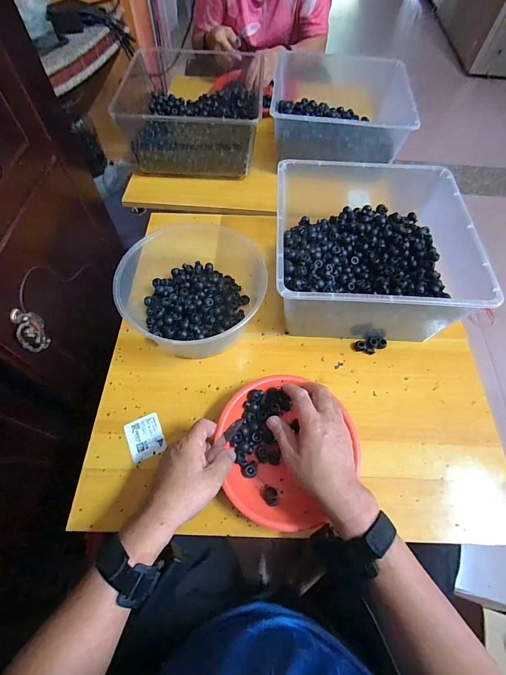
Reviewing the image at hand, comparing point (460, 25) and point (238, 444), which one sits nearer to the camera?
point (238, 444)

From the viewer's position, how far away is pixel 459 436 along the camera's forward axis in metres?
0.474

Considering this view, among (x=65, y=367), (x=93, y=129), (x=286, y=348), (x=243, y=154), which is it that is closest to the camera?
(x=286, y=348)

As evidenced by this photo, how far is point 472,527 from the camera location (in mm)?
420

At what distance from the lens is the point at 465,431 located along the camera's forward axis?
1.567 feet

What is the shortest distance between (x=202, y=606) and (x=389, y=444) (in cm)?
33.7

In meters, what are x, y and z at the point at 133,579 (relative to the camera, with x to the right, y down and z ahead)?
(-0.115, 0.232, 0.311)

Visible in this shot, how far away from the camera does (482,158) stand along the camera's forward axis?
169.3cm

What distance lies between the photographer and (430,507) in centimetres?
43.5

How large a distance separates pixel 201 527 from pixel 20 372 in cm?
38.0

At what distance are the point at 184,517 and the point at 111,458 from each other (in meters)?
0.176

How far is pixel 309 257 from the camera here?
1.714ft

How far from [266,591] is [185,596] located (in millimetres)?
472

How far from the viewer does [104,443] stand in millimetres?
470

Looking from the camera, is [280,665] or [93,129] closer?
[280,665]

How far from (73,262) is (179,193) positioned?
1.007ft

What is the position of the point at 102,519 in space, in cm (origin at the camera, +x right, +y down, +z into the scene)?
(-19.7, 23.8, 42.3)

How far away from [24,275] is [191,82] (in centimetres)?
83.6

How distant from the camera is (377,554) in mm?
315

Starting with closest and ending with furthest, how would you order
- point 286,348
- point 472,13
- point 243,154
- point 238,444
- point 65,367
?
1. point 238,444
2. point 286,348
3. point 65,367
4. point 243,154
5. point 472,13

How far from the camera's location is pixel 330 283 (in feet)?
1.724

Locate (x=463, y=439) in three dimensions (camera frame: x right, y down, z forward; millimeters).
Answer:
(307, 149, 472)
